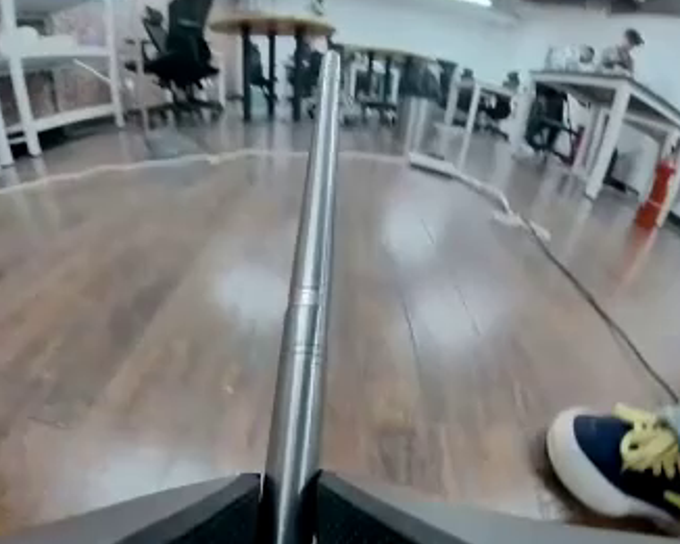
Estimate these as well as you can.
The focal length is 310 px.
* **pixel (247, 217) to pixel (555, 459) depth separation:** 0.392 m
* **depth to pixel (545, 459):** 0.254 m
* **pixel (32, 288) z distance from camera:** 0.351 m
